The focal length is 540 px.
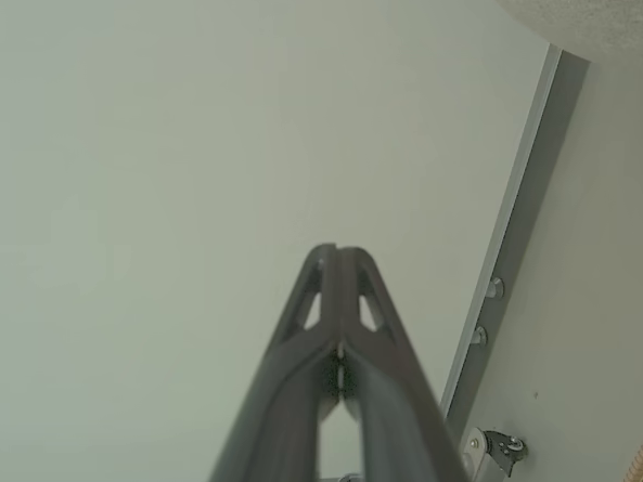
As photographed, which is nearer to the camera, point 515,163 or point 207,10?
point 207,10

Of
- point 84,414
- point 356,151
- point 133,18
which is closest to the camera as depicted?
point 133,18

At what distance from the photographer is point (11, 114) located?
0.631m

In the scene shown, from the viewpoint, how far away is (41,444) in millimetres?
842

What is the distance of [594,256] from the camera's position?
0.719 metres

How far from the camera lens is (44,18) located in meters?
0.595

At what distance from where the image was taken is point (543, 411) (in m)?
0.789

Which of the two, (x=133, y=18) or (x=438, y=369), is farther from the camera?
(x=438, y=369)

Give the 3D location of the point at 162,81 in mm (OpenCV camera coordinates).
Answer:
(-192, -192, 644)

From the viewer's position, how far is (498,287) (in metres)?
0.855

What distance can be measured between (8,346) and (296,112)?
1.748ft

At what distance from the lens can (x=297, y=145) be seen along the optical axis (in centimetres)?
70.0

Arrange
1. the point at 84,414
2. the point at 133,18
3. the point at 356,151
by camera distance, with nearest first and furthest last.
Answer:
1. the point at 133,18
2. the point at 356,151
3. the point at 84,414

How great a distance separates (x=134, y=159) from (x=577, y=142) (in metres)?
0.619

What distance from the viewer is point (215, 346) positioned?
0.813 meters

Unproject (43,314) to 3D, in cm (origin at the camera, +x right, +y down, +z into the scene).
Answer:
(-39.4, 10.4, 74.6)

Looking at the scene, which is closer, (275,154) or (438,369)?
(275,154)

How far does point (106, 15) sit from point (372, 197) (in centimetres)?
39.5

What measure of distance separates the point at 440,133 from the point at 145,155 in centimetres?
38.7

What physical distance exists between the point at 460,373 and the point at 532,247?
24.5 cm

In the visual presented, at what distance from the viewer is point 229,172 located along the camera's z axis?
70.3cm

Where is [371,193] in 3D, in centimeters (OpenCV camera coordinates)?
(7.0, -6.7, 74.1)
